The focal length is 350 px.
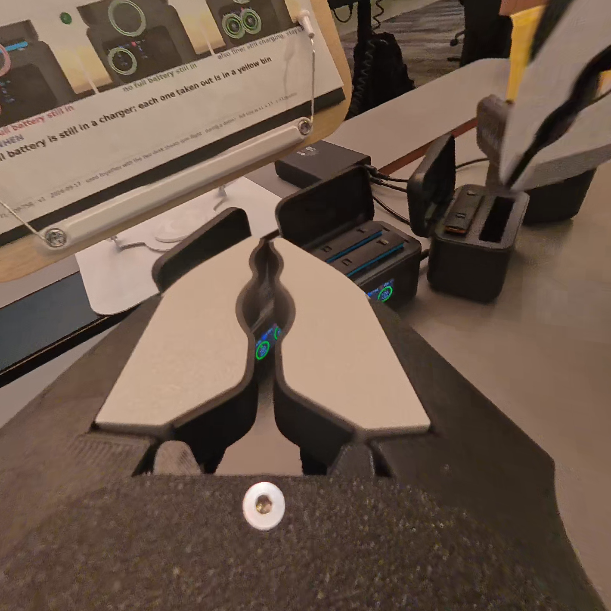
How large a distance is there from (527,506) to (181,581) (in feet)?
0.169

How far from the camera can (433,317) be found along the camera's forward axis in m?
0.255

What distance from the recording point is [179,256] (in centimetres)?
19.4

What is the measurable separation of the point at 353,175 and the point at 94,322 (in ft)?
0.823

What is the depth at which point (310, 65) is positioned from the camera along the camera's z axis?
0.262m

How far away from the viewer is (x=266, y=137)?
24.0cm

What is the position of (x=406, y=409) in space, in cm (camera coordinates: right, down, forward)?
(1.9, 1.9, 7.2)

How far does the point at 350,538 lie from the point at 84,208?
23.4cm

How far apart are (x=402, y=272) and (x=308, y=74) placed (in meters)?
0.178

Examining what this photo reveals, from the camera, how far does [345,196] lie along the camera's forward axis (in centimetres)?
24.4

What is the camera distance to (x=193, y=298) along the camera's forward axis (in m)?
0.092

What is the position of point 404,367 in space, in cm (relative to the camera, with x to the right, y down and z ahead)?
(2.1, 1.3, 8.0)

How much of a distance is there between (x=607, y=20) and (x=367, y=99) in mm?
2426

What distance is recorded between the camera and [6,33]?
169mm

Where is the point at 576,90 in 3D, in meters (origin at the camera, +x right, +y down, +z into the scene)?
(0.122, -0.099, 0.160)

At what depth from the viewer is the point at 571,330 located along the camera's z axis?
23.7cm

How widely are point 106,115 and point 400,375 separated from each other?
0.239 metres

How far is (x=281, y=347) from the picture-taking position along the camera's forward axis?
8.1 centimetres
